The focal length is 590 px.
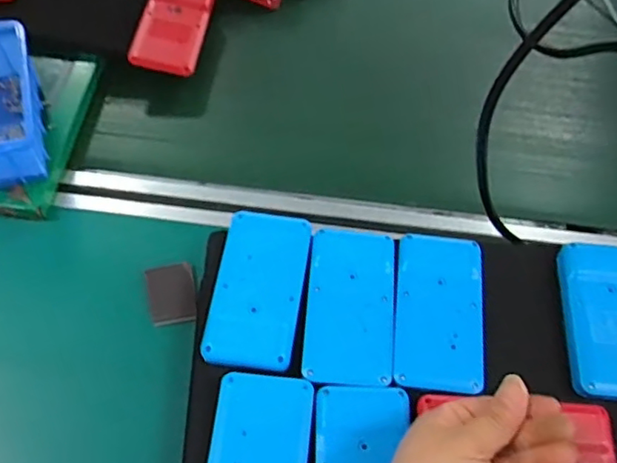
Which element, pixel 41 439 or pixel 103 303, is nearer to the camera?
pixel 41 439

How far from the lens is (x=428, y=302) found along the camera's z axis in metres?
0.426

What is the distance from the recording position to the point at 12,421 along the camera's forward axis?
0.450 metres

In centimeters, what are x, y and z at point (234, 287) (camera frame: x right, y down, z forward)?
(-5.4, 4.1, 42.8)

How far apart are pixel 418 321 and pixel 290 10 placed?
430mm

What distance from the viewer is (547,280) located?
0.470m

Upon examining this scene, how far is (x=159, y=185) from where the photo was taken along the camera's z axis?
0.548m

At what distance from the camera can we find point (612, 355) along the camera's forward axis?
415mm

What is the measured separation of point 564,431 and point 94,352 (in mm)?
355

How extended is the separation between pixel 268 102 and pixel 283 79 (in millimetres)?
33

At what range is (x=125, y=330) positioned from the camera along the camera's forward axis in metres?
0.483

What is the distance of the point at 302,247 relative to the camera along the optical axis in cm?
44.8

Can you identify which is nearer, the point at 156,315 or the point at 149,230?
the point at 156,315

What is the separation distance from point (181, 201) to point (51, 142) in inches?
5.10

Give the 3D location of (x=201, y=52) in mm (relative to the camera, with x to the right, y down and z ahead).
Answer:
(-108, -178, 615)

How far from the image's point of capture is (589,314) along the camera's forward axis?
0.432m

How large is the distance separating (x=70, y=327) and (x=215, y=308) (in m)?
0.151

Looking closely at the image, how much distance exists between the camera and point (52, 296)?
49.8cm

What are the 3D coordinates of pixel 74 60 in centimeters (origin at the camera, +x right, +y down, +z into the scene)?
(-22.8, -16.5, 59.8)

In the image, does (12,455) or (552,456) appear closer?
(552,456)

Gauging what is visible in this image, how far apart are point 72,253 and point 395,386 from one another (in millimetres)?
298

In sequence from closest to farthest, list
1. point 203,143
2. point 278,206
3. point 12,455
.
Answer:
1. point 12,455
2. point 278,206
3. point 203,143

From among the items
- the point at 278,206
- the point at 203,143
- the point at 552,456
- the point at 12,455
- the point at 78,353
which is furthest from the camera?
the point at 203,143
